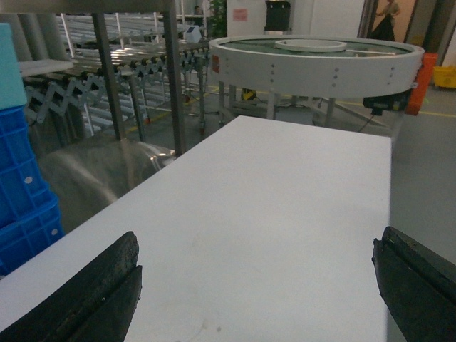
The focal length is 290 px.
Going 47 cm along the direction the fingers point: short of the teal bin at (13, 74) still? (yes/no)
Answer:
no
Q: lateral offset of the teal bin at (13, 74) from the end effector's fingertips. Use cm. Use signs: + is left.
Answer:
+30.4
